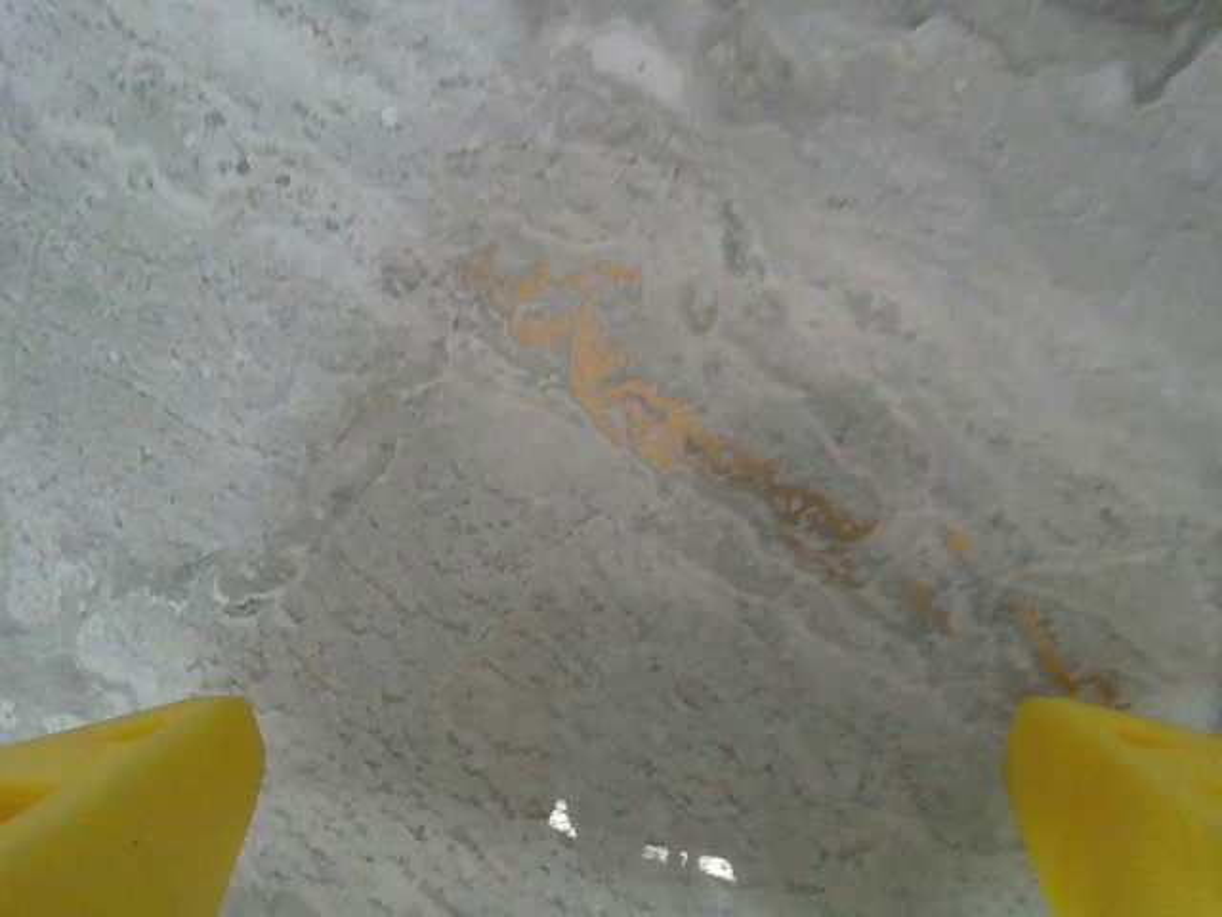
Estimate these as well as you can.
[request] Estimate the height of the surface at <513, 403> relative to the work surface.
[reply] Relative to the work surface, the height of the surface at <513, 403> is 0.0in.
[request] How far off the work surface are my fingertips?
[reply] The fingertips are 0.6in off the work surface.
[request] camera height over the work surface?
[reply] The camera is 4.3in above the work surface.
